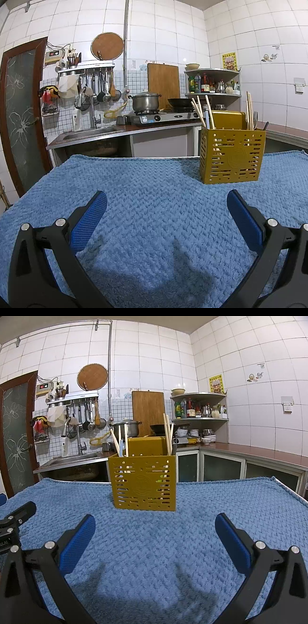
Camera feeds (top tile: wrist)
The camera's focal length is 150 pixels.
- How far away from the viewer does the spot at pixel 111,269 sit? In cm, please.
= 13.6
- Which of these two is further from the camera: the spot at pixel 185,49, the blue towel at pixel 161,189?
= spot at pixel 185,49
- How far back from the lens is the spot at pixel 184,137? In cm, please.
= 133.7
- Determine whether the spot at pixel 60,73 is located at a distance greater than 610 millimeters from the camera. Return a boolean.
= true
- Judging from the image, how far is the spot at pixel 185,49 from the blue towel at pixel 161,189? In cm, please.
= 204.6
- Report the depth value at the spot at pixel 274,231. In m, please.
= 0.048
